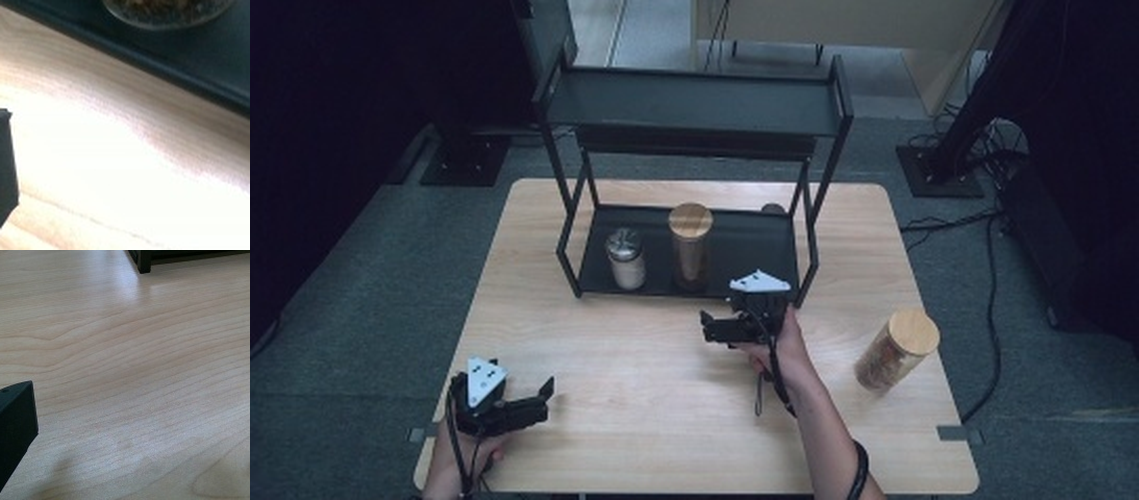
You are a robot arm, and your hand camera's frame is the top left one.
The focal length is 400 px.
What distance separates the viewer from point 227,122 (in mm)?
144

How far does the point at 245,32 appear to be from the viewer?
0.491 ft

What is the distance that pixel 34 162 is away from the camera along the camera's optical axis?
0.497 ft

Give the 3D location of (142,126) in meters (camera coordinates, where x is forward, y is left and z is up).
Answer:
(0.150, -0.007, 0.000)

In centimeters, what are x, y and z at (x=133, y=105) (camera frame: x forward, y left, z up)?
(15.5, -0.4, 0.8)

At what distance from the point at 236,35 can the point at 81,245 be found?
9.4cm

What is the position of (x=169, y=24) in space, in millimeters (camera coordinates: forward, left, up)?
(155, -18, 40)

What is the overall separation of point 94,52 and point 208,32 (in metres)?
0.049

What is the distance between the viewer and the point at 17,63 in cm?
17.5

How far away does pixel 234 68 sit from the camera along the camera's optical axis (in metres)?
0.142

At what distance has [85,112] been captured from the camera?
0.517 ft

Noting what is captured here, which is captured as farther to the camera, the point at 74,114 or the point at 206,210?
the point at 74,114

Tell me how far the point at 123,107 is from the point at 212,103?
34 millimetres

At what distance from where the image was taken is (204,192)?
0.134 meters

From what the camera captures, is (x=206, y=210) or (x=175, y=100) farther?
(x=175, y=100)

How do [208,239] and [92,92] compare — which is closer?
[208,239]

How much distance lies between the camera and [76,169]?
147 millimetres

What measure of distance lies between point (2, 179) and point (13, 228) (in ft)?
0.199

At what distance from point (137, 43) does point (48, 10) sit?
0.044 m

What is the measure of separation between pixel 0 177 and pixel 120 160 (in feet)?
0.211

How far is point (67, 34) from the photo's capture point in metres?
0.170
